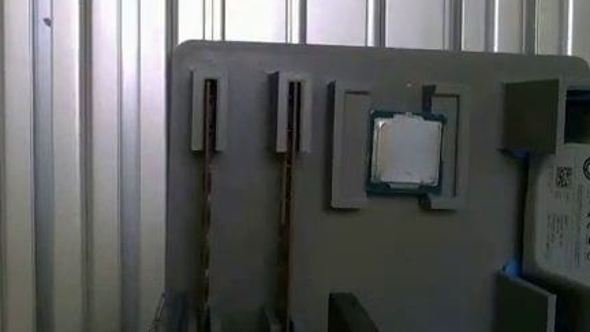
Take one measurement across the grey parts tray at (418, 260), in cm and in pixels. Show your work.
Real size ~ 17.0 cm
Edge pixels: (167, 243), (514, 256)
Size in the image = sqrt((514 - 167)**2 + (256 - 243)**2) = 347 px
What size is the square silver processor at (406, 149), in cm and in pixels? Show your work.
Real size ~ 3.3 cm
Edge pixels: (404, 186), (408, 114)
Size in the image = sqrt((408 - 404)**2 + (186 - 114)**2) = 72 px
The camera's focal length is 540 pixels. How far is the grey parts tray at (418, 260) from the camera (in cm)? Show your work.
Distance from the camera = focal length * real size / size in the image = 540 * 17.0 / 347 = 26.5 cm
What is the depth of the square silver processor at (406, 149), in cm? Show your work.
Distance from the camera = focal length * real size / size in the image = 540 * 3.3 / 72 = 24.8 cm
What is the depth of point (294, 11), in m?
0.257
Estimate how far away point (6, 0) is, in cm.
24.6
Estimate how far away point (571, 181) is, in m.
0.229
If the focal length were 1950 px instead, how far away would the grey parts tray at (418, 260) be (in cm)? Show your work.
Distance from the camera = focal length * real size / size in the image = 1950 * 17.0 / 347 = 95.5 cm
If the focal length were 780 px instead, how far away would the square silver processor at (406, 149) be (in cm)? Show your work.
Distance from the camera = focal length * real size / size in the image = 780 * 3.3 / 72 = 35.8 cm
